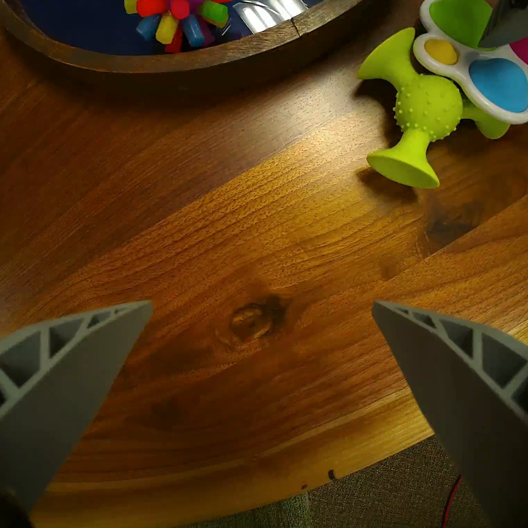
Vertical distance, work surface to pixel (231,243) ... 0.0 inches.
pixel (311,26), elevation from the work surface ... 2.0 inches.
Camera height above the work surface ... 10.2 inches.
